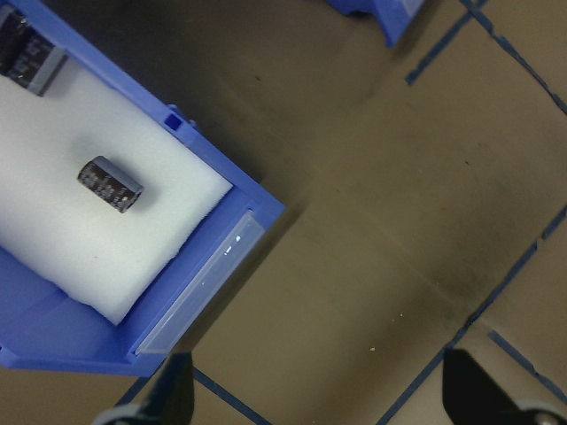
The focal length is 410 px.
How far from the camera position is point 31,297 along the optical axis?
337 mm

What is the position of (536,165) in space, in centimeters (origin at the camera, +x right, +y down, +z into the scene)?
(27.6, -5.2, 45.2)

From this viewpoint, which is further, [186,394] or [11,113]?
[11,113]

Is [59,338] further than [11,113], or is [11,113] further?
[11,113]

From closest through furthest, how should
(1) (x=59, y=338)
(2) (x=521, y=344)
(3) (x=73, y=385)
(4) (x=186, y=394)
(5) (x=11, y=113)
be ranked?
(4) (x=186, y=394), (1) (x=59, y=338), (5) (x=11, y=113), (3) (x=73, y=385), (2) (x=521, y=344)

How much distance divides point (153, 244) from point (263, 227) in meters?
0.11

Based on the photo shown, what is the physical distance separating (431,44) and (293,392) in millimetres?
397

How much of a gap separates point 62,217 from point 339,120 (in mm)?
280

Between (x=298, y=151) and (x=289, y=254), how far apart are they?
0.11m

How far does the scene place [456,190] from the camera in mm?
444

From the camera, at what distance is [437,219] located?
17.50 inches

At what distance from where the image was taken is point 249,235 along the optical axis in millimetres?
352

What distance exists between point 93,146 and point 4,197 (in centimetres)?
9.0

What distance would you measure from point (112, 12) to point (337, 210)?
29.0cm

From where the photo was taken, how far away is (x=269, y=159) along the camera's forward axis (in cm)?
41.6

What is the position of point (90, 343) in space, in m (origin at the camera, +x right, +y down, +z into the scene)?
(-0.161, 0.108, 0.336)

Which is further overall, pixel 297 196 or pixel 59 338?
pixel 297 196

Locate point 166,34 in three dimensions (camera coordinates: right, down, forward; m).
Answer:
(-0.115, -0.170, 0.391)

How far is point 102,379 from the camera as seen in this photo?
16.42 inches

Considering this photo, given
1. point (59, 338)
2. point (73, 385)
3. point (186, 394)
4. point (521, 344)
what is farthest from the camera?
point (521, 344)

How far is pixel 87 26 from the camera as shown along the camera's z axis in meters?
0.38

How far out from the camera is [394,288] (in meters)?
0.45

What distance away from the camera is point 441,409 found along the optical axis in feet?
1.54
